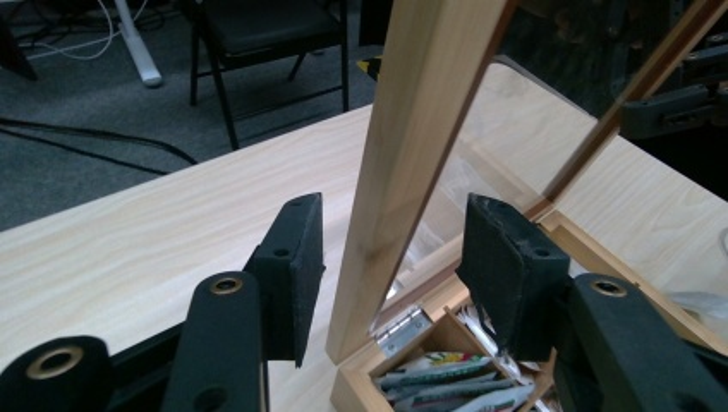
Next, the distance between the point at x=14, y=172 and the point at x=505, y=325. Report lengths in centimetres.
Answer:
about 150.4 cm
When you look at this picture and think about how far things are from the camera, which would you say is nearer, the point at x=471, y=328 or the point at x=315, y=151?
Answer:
the point at x=471, y=328
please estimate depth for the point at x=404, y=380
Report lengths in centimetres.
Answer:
about 20.5 cm
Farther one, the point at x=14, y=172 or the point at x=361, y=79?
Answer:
the point at x=361, y=79
